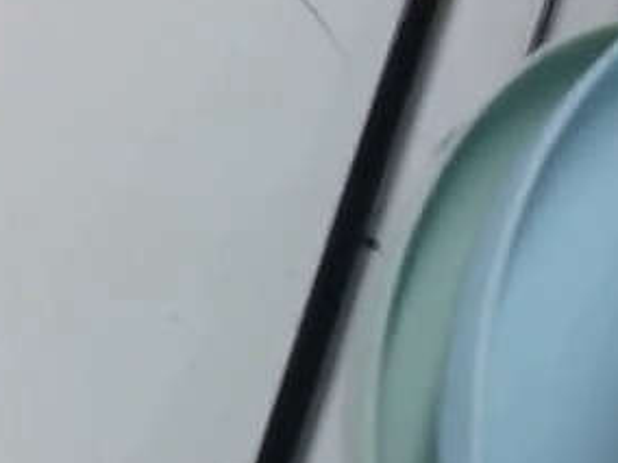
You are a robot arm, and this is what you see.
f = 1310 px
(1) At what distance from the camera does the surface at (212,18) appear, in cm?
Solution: 37.4
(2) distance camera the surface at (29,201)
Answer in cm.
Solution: 34.3
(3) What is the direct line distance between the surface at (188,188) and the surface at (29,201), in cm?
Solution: 4.5
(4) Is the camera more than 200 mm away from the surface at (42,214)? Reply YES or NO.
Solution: YES.
